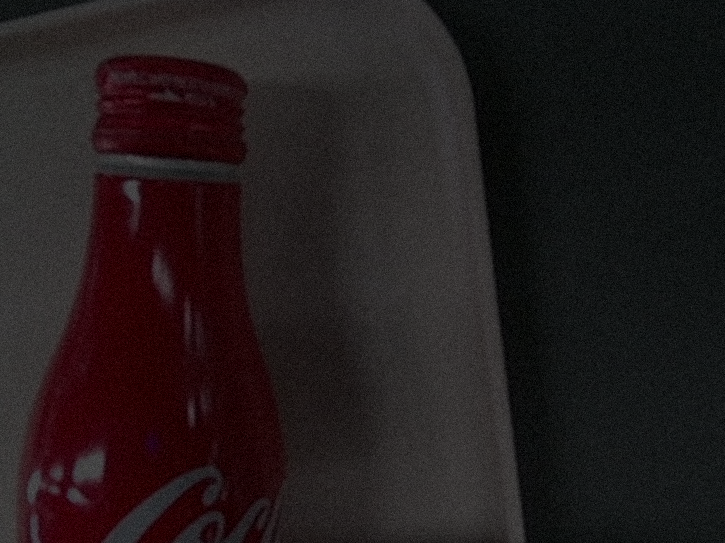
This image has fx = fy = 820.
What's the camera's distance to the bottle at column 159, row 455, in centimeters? 13.4 cm
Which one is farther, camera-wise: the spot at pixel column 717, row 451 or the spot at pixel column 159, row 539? The spot at pixel column 717, row 451
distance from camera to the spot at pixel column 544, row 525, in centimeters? 16.9 cm
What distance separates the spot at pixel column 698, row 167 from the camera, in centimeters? 16.1 cm
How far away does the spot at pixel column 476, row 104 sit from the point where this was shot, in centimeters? 16.8 cm
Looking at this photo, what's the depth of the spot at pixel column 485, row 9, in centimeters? 16.7 cm
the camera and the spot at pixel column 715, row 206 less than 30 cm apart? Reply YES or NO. YES
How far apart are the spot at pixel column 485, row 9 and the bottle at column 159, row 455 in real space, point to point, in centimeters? 10.7 cm
